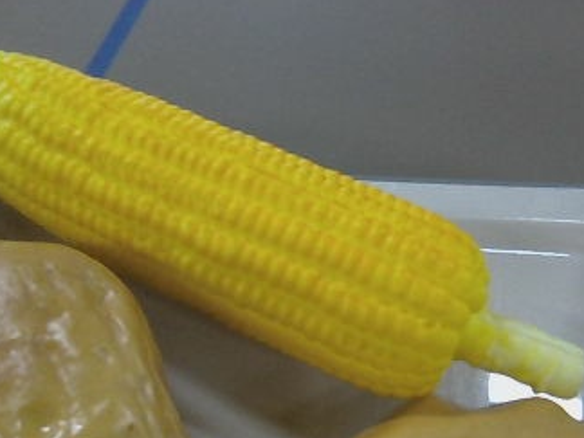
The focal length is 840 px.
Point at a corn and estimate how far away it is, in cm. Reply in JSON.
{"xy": [316, 264], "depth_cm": 22.4}
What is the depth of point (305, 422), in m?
0.254
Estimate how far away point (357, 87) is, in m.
0.403
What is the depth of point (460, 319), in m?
0.230
